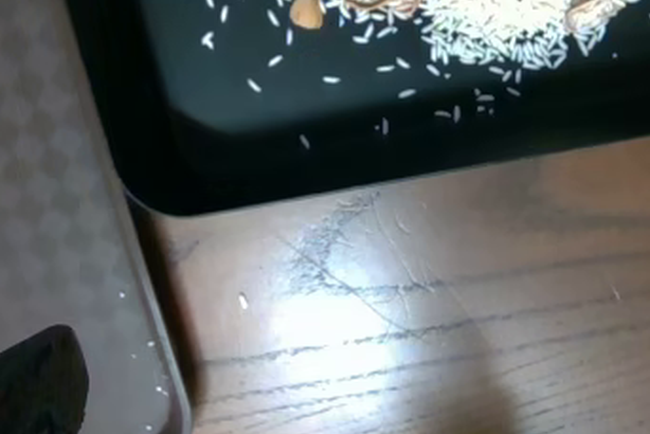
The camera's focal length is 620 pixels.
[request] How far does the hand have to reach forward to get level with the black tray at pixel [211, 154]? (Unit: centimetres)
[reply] The black tray at pixel [211, 154]: 16.7 centimetres.
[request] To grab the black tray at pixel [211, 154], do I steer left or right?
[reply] Hmm, left.
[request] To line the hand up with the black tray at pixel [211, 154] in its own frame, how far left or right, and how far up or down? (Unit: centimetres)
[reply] Move 7.1 centimetres to the left and 3.9 centimetres down.
